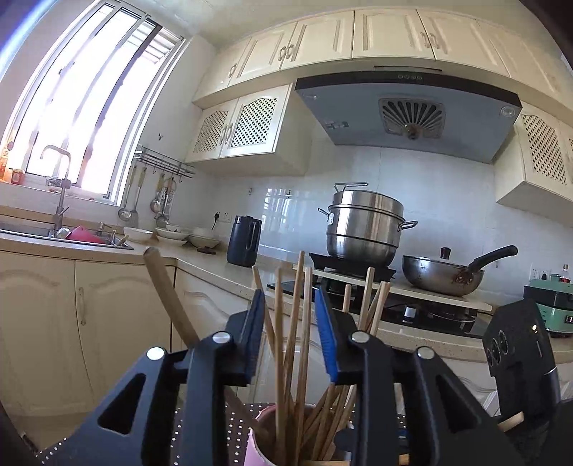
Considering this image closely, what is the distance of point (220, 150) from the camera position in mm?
1143

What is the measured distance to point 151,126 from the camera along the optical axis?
1.036 meters

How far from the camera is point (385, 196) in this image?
67.7 cm

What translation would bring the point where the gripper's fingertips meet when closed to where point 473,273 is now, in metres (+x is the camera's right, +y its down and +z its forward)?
(0.514, 0.058, 0.316)

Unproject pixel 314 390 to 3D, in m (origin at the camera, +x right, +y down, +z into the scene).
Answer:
(0.070, 0.404, 0.490)

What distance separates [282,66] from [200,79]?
77.9 cm

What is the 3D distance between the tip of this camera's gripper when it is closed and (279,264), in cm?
103.4

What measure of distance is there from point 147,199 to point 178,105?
0.665 m

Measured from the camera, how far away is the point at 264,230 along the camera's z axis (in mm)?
1338

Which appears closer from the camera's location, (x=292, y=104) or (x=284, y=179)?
(x=292, y=104)

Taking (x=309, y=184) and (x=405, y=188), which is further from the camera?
(x=309, y=184)

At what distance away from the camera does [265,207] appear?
1.350 m

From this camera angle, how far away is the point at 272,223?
1317 millimetres

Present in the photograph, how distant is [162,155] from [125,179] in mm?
289

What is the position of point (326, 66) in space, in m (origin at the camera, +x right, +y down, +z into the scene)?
(0.172, -0.788, 0.768)

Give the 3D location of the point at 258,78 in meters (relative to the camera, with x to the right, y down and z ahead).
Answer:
(-0.157, -0.859, 0.939)

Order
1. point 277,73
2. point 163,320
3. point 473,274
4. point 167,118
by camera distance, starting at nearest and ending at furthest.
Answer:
point 473,274, point 163,320, point 277,73, point 167,118

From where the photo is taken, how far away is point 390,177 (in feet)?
3.239

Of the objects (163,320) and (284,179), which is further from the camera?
(284,179)

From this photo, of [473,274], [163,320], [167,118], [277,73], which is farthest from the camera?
[167,118]

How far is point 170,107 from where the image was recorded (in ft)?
3.604

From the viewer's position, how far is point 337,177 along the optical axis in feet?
3.714

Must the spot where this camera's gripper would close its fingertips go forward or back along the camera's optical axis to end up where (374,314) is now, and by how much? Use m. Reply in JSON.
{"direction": "forward", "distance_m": 0.045}

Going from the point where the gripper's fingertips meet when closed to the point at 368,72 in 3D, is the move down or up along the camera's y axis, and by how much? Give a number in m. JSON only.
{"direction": "up", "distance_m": 0.616}

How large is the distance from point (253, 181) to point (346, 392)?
1388 millimetres

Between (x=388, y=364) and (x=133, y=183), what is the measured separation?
139.9 centimetres

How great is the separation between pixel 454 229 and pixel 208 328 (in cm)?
111.2
